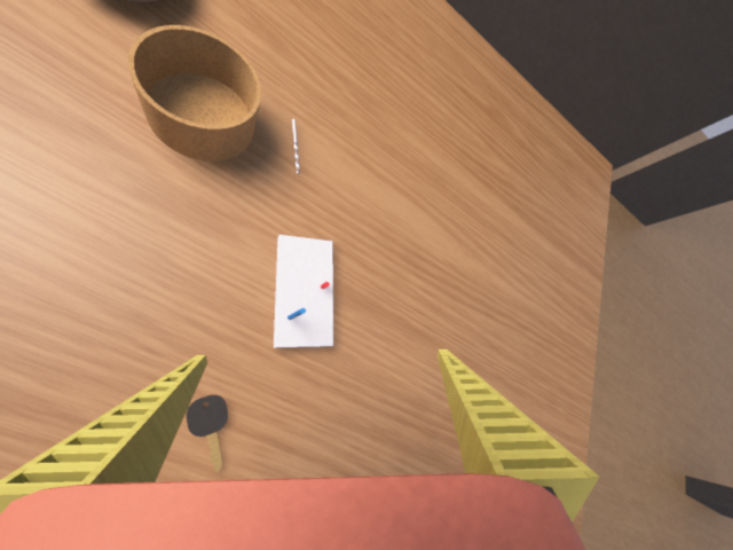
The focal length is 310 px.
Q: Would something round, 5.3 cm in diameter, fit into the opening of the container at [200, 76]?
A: Yes.
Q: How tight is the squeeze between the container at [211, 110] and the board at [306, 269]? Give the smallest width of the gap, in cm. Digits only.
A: 8.3
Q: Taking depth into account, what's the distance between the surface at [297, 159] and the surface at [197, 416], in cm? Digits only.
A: 23.6
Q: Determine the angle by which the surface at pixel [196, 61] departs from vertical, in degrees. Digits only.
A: 2
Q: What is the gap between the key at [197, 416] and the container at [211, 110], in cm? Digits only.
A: 19.4
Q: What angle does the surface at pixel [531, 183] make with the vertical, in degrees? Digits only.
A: 90
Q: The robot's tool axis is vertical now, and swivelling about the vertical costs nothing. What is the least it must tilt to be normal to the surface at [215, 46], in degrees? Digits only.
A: 88
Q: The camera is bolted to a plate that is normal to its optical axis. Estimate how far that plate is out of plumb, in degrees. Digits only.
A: 61
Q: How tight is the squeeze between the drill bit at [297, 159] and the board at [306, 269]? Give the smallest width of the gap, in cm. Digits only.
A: 6.9
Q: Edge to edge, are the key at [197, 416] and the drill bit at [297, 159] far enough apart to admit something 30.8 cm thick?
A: No.
